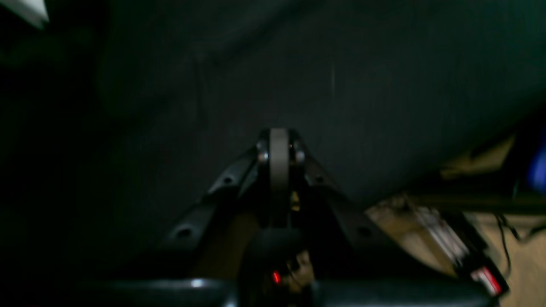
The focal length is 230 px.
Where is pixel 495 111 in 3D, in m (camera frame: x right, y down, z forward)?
(0.141, -0.029, 0.148)

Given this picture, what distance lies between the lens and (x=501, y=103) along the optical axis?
0.147m

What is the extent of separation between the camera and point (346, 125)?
0.169 meters

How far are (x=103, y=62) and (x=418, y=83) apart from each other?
295mm

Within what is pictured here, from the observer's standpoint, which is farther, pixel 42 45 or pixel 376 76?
pixel 42 45

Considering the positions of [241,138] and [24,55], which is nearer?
[241,138]

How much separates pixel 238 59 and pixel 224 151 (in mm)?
81

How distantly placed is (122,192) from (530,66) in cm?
31.6

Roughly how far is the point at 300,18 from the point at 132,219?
0.218m

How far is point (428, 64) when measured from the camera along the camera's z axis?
0.533 feet

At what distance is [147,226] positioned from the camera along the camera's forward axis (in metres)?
0.189

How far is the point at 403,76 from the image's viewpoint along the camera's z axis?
0.165 meters

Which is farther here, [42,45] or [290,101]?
[42,45]

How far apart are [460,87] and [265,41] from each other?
149 millimetres

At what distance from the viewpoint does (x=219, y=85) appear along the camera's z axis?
19.8cm

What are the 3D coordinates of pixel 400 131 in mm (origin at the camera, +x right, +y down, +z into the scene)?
(85, -17, 160)

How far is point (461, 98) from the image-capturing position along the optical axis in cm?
15.3

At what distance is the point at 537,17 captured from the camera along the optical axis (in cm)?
14.9

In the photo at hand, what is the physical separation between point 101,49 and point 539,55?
1.226 feet

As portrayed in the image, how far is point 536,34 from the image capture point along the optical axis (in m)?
0.147

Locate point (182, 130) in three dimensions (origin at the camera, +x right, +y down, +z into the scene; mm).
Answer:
(-81, -22, 199)
